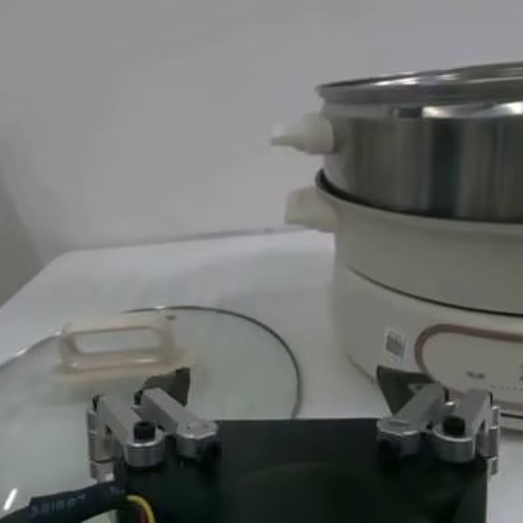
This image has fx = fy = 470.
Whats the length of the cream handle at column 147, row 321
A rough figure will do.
91 millimetres
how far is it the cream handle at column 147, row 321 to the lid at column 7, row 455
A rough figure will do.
134 millimetres
